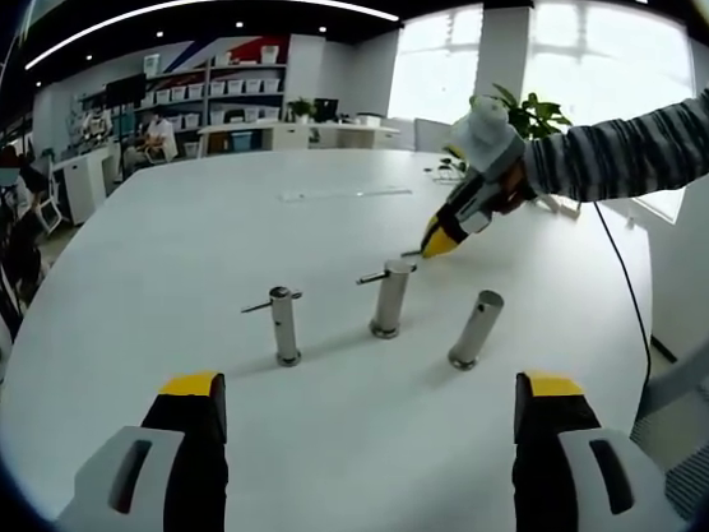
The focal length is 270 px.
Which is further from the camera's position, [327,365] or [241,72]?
[241,72]

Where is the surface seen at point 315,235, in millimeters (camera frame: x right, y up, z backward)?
(-52, 41, -361)

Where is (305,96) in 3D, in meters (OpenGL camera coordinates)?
(-0.989, 3.296, -4.474)

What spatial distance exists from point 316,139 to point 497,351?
449.9 centimetres

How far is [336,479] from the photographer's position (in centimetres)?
11.6

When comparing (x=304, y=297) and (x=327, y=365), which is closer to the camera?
(x=327, y=365)

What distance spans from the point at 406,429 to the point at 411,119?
4227 mm

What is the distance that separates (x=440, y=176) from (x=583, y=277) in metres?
0.560

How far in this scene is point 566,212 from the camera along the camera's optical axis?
2.239 feet

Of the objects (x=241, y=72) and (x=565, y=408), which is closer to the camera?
(x=565, y=408)

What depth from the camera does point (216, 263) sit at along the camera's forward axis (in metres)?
0.282

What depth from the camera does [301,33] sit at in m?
3.822

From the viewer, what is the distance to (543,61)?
1.582 m

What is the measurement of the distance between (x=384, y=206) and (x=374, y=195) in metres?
0.059

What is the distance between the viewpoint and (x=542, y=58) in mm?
1573

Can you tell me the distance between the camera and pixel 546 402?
68 millimetres

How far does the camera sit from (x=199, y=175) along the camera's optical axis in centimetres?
61.1

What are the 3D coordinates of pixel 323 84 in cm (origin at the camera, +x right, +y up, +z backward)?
(-66.2, 362.6, -453.3)

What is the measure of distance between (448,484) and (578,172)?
295 millimetres

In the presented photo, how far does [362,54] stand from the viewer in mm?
4247

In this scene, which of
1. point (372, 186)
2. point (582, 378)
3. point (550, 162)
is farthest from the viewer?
point (372, 186)

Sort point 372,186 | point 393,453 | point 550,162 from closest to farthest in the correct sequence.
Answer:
point 393,453 → point 550,162 → point 372,186

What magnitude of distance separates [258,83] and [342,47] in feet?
6.591
